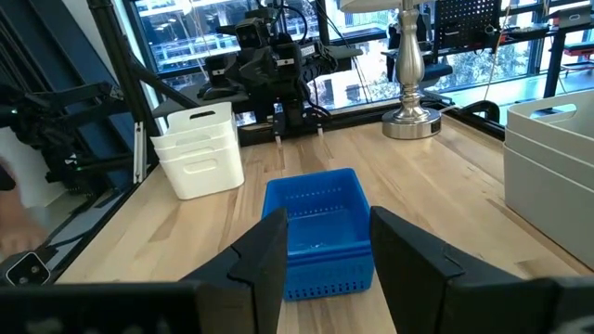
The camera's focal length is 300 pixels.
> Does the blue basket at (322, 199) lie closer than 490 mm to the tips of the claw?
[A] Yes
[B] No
[A]
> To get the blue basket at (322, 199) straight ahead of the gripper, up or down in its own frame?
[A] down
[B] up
[A]
